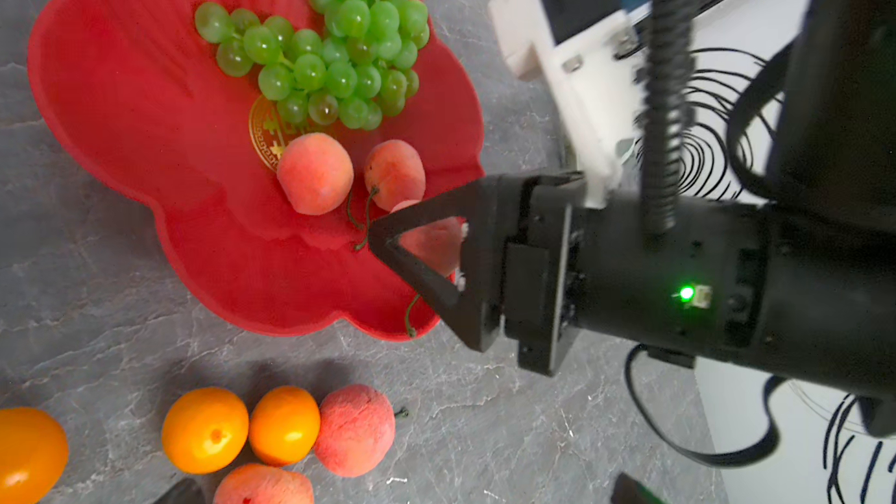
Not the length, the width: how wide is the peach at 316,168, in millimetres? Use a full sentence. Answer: The physical width of the peach at 316,168 comes out to 39 mm.
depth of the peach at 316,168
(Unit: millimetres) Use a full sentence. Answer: The range from the camera to the peach at 316,168 is 229 mm.
